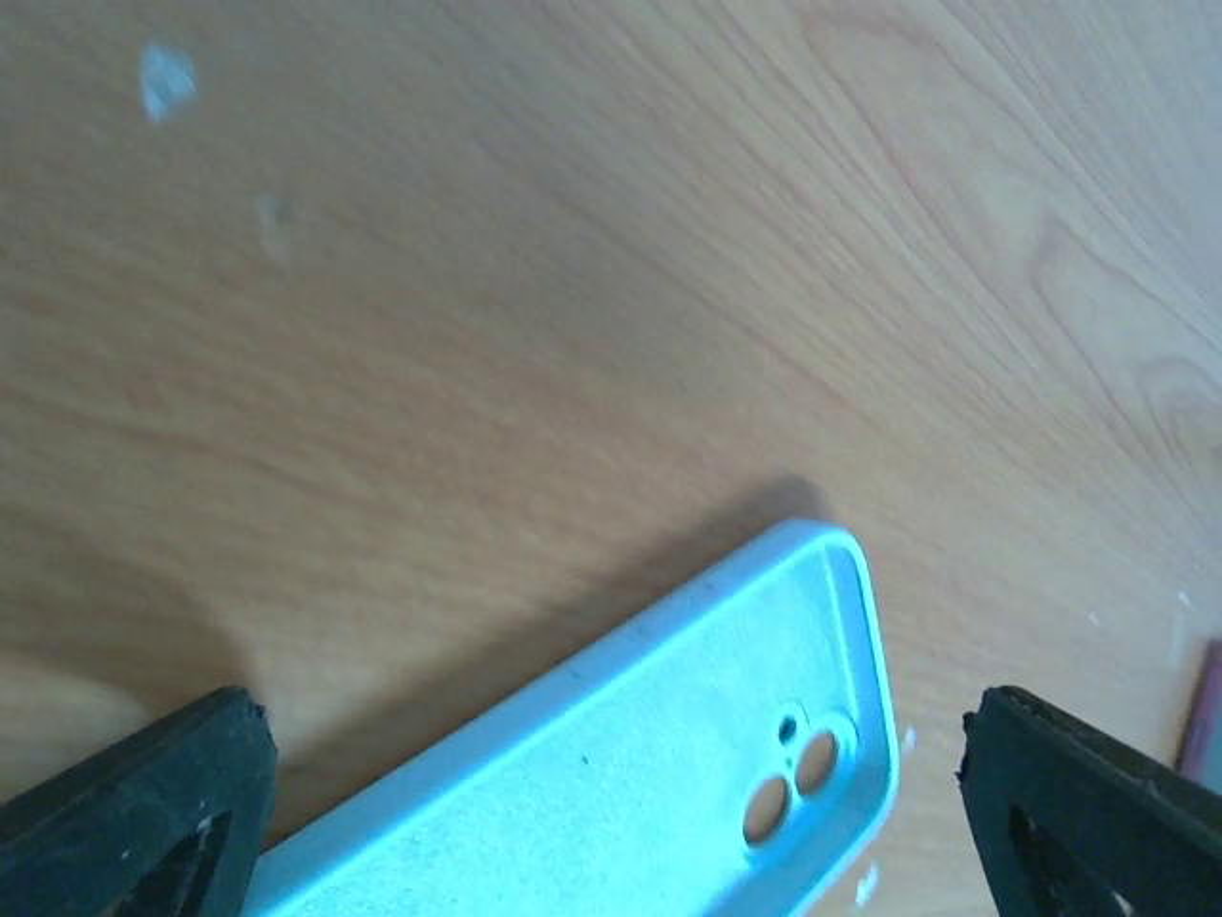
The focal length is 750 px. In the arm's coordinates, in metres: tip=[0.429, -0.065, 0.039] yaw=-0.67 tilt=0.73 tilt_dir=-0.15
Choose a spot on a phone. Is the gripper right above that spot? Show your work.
Phone: pixel (701, 765)
Going straight down, the gripper lands at: (500, 666)
Error right in the picture: about 0.041 m
Error up in the picture: about -0.028 m
Picture right, in the arm's axes = (cos(yaw), sin(yaw)) = (cos(-0.67), sin(-0.67)) = (0.784, -0.621)
Picture up, in the arm's axes = (-sin(yaw), cos(yaw)) = (0.621, 0.784)
Move = error right * picture right + error up * picture up = 0.041 * (0.784, -0.621) + (-0.028) * (0.621, 0.784) = (0.015, -0.047) m
New position = tip + move = (0.429, -0.065) + (0.015, -0.047) = (0.444, -0.112) m
Length of the move = sqrt(0.015^2 + (-0.047)^2) = 0.049 m
Lined up (within 0.02 m)? 0.049 >= 0.02, so no
